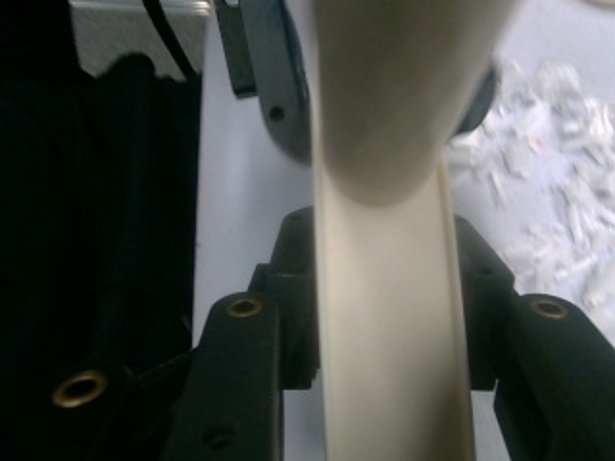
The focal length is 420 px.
What's the depth to point column 427, row 244 (mm)? -> 83mm
Point column 220, row 241 — depth (mm)? -> 186mm
Checking: how far is point column 571, row 162 from my camera right now (mm)? -> 215mm
Say which is more distant from the camera: point column 550, row 210 or point column 562, row 329. -> Point column 550, row 210
how much behind point column 427, row 425 is point column 346, row 171
In mm, please. -> 20mm
